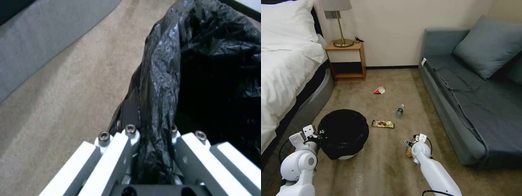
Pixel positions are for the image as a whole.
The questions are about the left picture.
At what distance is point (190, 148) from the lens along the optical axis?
79 millimetres

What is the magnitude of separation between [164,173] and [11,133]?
49.3 cm

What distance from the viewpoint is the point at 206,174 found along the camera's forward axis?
0.066 meters

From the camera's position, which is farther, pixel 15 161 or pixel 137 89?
pixel 15 161

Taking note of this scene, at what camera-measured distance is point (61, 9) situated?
472 millimetres

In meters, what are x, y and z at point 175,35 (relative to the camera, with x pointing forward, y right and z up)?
(0.124, 0.041, 0.044)

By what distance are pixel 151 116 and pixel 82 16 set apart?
23.60 inches

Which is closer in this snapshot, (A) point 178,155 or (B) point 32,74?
(A) point 178,155

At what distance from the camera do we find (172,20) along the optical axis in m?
0.132

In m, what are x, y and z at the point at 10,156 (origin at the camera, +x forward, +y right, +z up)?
(0.372, -0.341, -0.122)

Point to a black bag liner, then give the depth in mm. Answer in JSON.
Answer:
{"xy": [174, 82], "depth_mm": 107}

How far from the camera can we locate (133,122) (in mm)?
102

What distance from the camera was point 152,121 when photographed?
9.2 cm

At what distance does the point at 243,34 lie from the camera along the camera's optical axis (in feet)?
0.520

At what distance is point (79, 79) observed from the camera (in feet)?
1.733

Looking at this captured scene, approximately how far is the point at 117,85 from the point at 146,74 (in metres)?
0.453

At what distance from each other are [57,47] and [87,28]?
0.164m

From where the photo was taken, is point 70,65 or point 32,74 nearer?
point 32,74
